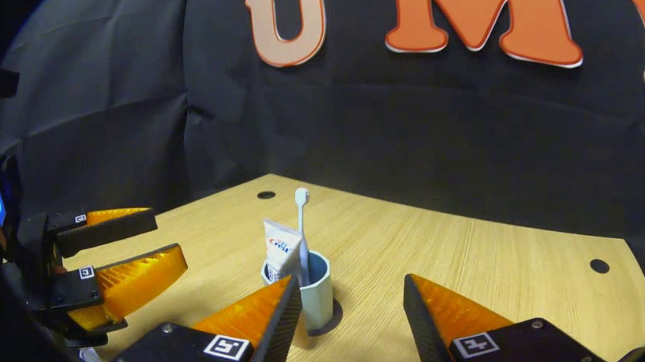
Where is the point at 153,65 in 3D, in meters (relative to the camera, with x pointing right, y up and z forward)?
(-0.682, 0.527, 0.776)

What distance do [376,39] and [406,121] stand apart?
0.21m

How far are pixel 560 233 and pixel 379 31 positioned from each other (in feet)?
2.02

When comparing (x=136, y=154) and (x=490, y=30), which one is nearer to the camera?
(x=490, y=30)

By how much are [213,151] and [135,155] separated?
38.6cm

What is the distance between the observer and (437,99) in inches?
17.28

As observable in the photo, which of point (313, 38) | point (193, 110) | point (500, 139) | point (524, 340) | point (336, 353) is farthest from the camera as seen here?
point (193, 110)

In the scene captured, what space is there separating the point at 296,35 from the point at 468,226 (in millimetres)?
645

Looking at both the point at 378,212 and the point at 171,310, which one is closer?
the point at 171,310

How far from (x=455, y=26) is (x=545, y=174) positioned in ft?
1.17

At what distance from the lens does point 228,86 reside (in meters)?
0.80

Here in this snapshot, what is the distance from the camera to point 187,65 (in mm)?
814

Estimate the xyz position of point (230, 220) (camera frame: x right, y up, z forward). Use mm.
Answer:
(-221, -104, 588)

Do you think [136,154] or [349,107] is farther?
[136,154]

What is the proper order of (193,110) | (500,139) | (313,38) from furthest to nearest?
1. (193,110)
2. (313,38)
3. (500,139)

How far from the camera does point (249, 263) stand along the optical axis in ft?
1.42

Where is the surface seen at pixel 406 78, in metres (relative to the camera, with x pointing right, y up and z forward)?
(0.161, 0.230, 0.456)

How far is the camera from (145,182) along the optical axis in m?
0.93

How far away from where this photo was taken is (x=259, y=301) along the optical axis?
0.367ft

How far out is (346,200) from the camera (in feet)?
2.13

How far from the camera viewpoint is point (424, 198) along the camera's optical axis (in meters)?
0.56

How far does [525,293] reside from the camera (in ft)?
0.88

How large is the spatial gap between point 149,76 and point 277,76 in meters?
0.61
